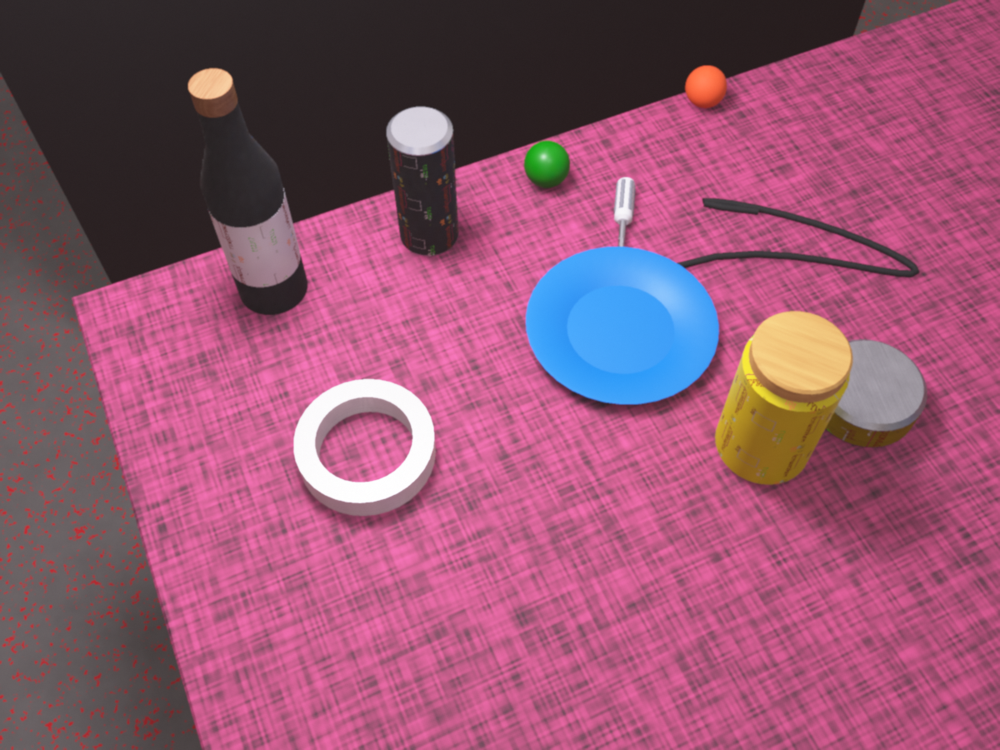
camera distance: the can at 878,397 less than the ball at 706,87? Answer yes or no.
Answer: Yes.
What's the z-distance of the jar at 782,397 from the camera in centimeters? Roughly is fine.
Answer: 70 cm.
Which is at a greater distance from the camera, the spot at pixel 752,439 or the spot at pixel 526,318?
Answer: The spot at pixel 526,318.
